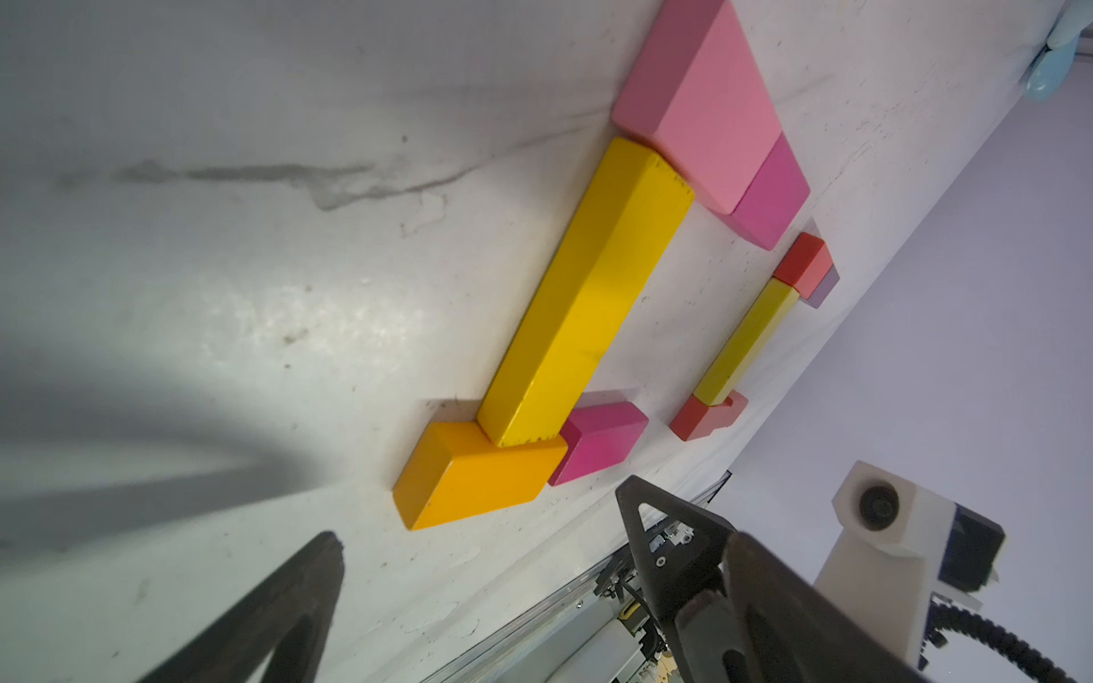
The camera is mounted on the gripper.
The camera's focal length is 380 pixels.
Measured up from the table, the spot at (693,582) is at 0.07 m.
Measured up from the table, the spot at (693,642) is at 0.08 m.
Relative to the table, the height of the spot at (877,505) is 0.10 m.
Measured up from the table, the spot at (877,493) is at 0.10 m.
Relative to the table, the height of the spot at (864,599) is 0.12 m.
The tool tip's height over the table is 0.05 m.
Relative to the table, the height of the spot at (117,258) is 0.00 m.
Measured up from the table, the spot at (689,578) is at 0.07 m.
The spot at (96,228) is 0.00 m above the table.
